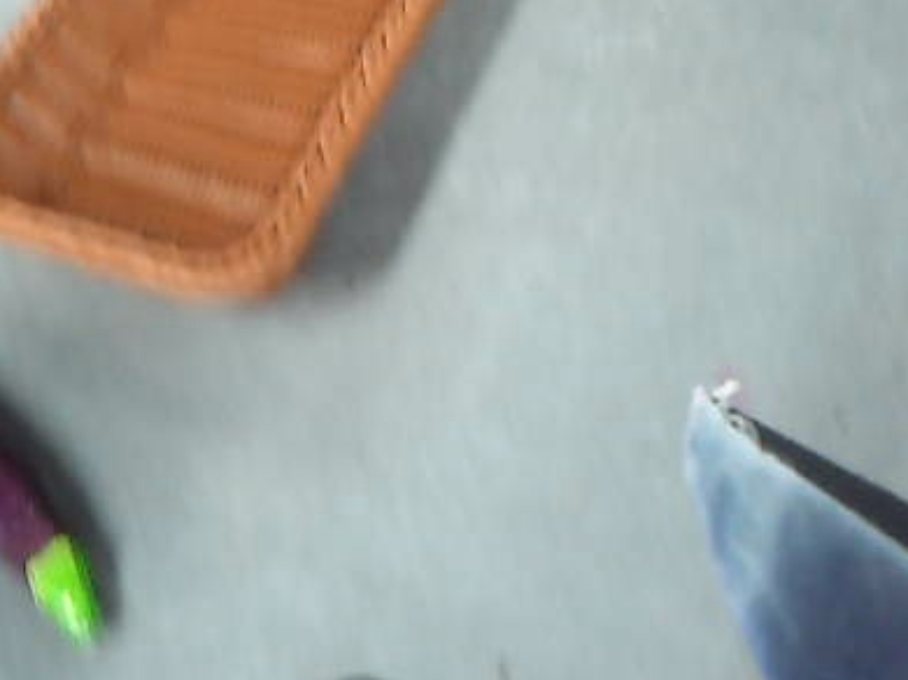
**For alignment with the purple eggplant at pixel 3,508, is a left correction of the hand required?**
Yes.

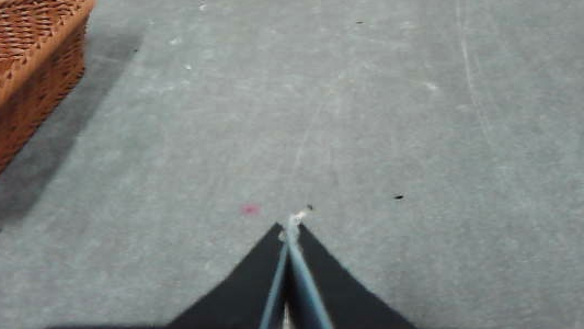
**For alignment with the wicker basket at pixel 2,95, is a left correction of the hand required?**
Yes.

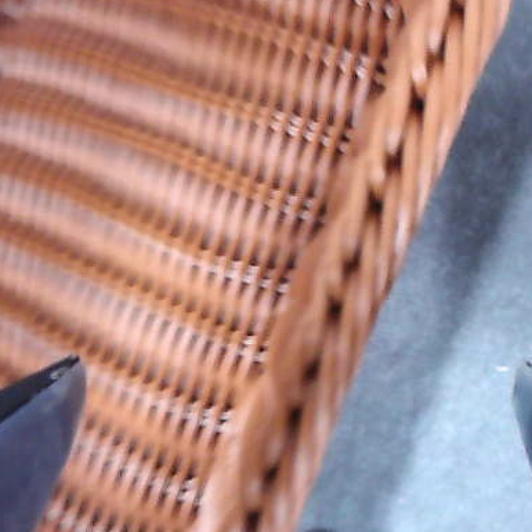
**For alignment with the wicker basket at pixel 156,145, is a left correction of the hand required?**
Yes.

